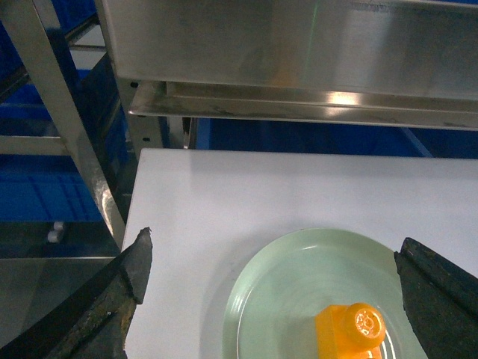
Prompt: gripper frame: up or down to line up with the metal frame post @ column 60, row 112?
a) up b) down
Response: b

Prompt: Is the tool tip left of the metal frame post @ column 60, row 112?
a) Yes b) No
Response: b

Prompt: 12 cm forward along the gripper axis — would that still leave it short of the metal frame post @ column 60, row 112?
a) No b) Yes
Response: b

